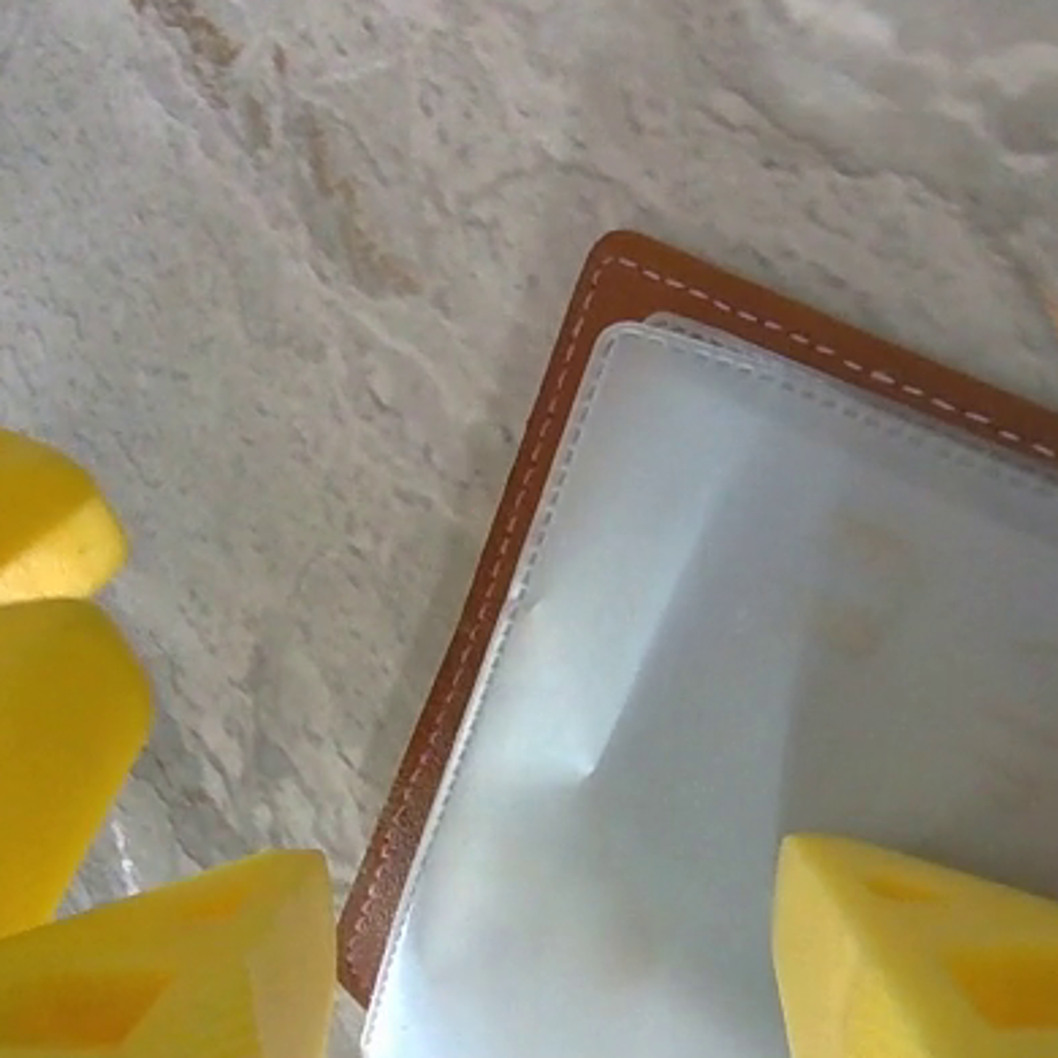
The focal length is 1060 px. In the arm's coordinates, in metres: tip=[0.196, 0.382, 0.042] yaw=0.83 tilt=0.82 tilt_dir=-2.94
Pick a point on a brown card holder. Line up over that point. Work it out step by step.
Brown card holder: at (638, 280)
Where the gripper would land: (613, 867)
Offset right in the picture ≈ -0.006 m, after correcting for the viewing angle (in raw pixels, the point is right of the landing spot)
Offset up in the picture ≈ 0.058 m
Picture right, in the arm's axes = (cos(yaw), sin(yaw)) = (cos(0.83), sin(0.83)) = (0.675, 0.738)
Picture up, in the arm's axes = (-sin(yaw), cos(yaw)) = (-0.738, 0.675)
Move = offset right · picture right + offset up · picture up = -0.006 · (0.675, 0.738) + 0.058 · (-0.738, 0.675) = (-0.047, 0.035) m
New position = tip + move = (0.196, 0.382) + (-0.047, 0.035) = (0.149, 0.417) m
Length of the move = √((-0.047)² + 0.035²) = 0.059 m
Lined up already (within 0.02 m)? 0.059 ≥ 0.02, so no
